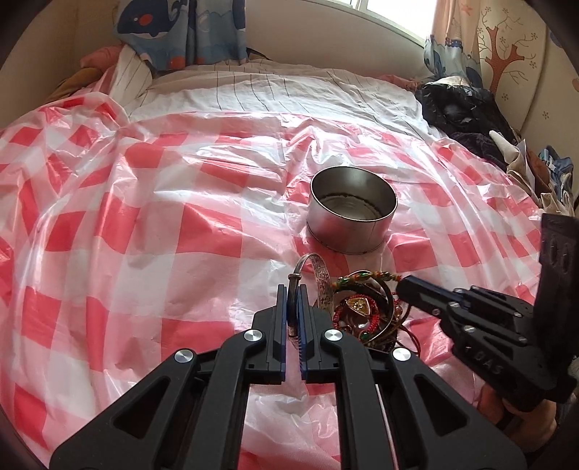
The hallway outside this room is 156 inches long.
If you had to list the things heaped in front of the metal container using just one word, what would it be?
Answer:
Jewelry
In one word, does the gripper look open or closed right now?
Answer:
Closed
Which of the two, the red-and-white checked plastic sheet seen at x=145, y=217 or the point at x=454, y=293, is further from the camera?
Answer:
The red-and-white checked plastic sheet seen at x=145, y=217.
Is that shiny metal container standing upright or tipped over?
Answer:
standing upright
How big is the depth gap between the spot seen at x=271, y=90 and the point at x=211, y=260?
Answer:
Just about 39.0 cm.
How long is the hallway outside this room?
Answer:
The hallway is 156 inches long.
